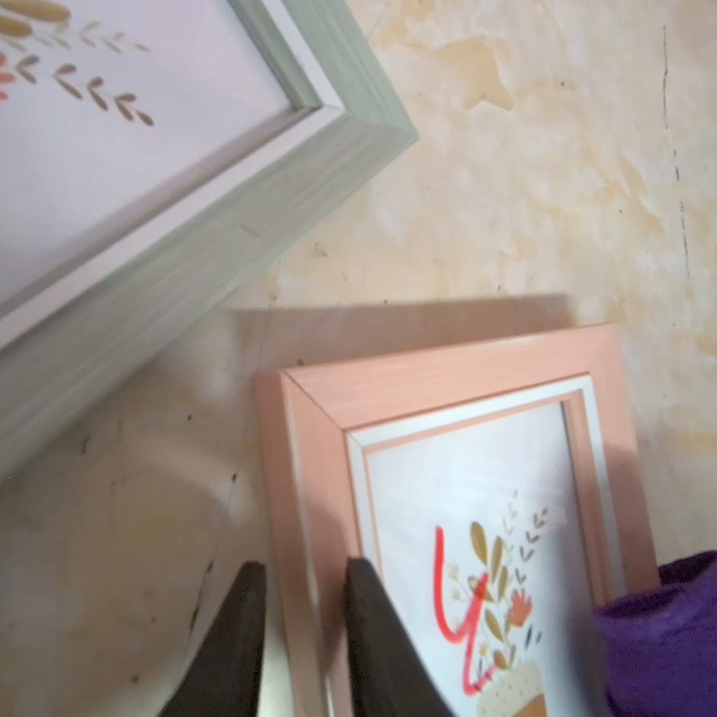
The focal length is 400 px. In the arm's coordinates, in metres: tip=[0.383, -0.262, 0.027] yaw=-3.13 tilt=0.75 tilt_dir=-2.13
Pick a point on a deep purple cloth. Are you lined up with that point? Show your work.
Deep purple cloth: at (716, 646)
Where the gripper would land if lowered vertically: (300, 581)
Gap right in the picture ≈ 0.113 m
Gap up in the picture ≈ -0.023 m
Picture right, in the arm's axes = (cos(yaw), sin(yaw)) = (cos(-3.13), sin(-3.13)) = (-1.000, -0.012)
Picture up, in the arm's axes = (-sin(yaw), cos(yaw)) = (0.012, -1.000)
Move = gap right × picture right + gap up × picture up = 0.113 × (-1.000, -0.012) + (-0.023) × (0.012, -1.000) = (-0.113, 0.022) m
Target = tip + move = (0.383, -0.262) + (-0.113, 0.022) = (0.270, -0.240) m
Length of the move = √((-0.113)² + 0.022²) = 0.115 m
Lined up (within 0.02 m)? 0.115 ≥ 0.02, so no
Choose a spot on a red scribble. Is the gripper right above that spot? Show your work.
Red scribble: at (469, 628)
Where the gripper would land if lowered vertically: (300, 581)
Gap right in the picture ≈ 0.062 m
Gap up in the picture ≈ -0.025 m
Picture right, in the arm's axes = (cos(yaw), sin(yaw)) = (cos(-3.13), sin(-3.13)) = (-1.000, -0.012)
Picture up, in the arm's axes = (-sin(yaw), cos(yaw)) = (0.012, -1.000)
Move = gap right × picture right + gap up × picture up = 0.062 × (-1.000, -0.012) + (-0.025) × (0.012, -1.000) = (-0.062, 0.024) m
Target = tip + move = (0.383, -0.262) + (-0.062, 0.024) = (0.321, -0.238) m
Length of the move = √((-0.062)² + 0.024²) = 0.066 m
Lined up (within 0.02 m)? 0.066 ≥ 0.02, so no
